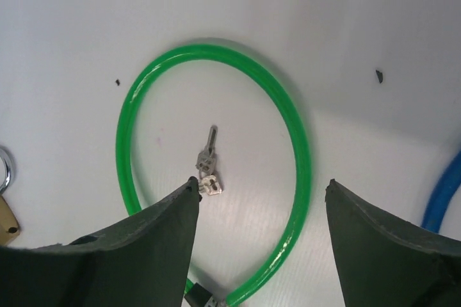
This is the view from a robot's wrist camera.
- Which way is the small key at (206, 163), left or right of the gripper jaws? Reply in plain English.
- Pretty sure it's left.
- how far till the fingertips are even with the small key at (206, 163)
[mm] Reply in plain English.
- That'd be 64 mm.
